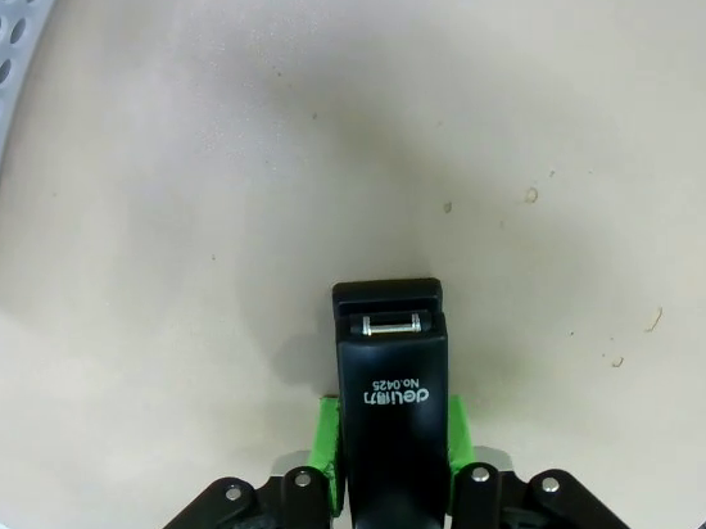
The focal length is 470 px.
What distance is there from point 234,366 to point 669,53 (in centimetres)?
16.2

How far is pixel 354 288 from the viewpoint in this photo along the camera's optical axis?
0.127m

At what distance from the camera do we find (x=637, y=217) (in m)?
0.120

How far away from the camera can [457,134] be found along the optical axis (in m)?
0.114

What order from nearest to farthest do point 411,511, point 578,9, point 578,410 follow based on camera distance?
point 578,9 < point 411,511 < point 578,410

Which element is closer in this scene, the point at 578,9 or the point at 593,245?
the point at 578,9

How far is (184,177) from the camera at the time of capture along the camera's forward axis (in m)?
0.119

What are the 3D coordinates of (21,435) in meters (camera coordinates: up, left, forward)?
(-0.074, 0.150, 0.163)

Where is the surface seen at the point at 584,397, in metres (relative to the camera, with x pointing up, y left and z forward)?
(-0.045, -0.080, 0.144)

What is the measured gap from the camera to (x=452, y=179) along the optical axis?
118 mm

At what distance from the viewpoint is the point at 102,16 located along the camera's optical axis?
0.334 feet

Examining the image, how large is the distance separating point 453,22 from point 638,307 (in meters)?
0.102

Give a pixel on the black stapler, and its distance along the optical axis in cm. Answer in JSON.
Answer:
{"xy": [392, 405], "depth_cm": 11.5}

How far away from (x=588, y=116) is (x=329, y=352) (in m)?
0.101

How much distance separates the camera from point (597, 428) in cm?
15.0

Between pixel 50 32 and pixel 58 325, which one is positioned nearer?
pixel 50 32

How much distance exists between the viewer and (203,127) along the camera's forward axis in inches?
4.49

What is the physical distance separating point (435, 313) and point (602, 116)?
71 mm
